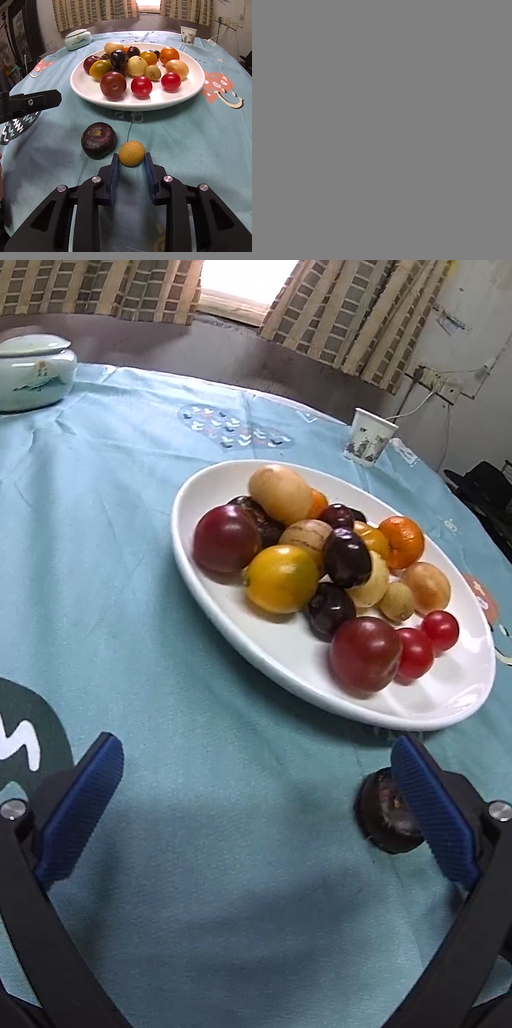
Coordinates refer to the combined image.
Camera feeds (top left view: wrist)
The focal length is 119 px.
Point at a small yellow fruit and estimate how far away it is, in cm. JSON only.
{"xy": [132, 153], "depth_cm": 11.5}
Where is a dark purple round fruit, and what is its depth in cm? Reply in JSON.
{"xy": [98, 139], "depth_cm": 12.5}
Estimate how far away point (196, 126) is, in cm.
14.8
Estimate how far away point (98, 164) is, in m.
0.125
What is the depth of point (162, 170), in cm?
9.2
